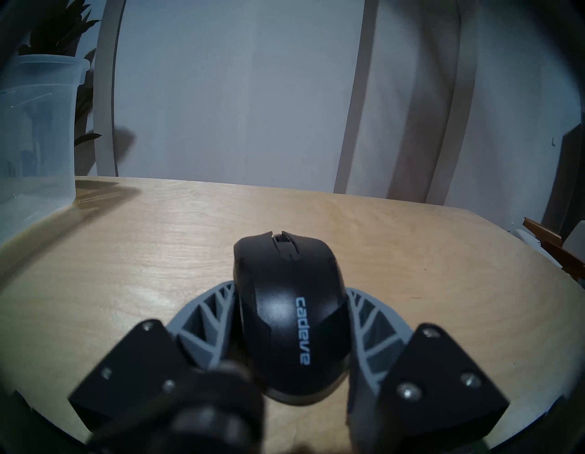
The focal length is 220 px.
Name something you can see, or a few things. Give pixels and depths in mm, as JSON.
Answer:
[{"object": "mouse", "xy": [288, 317], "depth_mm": 87}]

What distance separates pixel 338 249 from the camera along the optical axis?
8.22 inches

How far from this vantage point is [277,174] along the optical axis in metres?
1.19

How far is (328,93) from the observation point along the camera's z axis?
41.54 inches

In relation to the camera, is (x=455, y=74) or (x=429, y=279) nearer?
(x=429, y=279)

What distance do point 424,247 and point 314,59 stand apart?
3.636 ft

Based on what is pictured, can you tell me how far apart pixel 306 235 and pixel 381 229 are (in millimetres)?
100

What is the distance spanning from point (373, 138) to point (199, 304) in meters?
1.52

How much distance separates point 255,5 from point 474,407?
5.081 ft

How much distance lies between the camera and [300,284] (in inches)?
3.84

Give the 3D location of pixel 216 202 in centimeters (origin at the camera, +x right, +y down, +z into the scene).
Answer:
(-9.3, -2.9, 28.2)

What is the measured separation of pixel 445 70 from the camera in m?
1.24

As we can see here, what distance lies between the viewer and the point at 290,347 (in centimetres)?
8.2

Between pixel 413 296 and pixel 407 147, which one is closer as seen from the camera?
pixel 413 296

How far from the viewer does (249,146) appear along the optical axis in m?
1.11

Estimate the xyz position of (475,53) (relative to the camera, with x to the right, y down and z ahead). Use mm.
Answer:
(1173, -1082, 1047)

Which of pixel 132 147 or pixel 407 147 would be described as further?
pixel 407 147

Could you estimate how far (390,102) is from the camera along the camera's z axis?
4.239 ft
